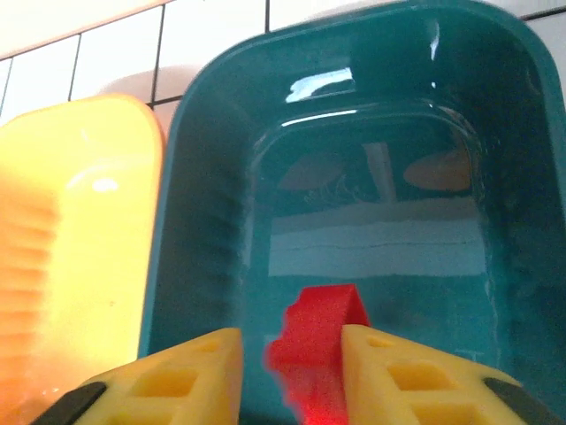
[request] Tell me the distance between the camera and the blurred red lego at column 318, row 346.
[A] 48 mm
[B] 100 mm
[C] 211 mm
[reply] [B]
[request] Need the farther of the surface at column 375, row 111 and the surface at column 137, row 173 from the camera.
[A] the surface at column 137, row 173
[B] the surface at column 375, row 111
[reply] [A]
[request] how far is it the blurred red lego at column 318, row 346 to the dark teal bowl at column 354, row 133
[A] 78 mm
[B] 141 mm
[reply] [B]
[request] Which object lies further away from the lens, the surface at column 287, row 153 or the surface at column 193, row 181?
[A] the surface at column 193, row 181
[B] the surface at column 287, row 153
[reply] [B]
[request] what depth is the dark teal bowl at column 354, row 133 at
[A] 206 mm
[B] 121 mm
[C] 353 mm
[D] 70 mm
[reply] [A]
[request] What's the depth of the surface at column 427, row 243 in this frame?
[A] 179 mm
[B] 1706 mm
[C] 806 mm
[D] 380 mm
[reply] [A]
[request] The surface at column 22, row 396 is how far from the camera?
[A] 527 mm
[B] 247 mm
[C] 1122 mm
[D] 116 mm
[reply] [B]
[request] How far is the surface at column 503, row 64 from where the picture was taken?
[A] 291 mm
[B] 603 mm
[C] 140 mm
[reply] [C]
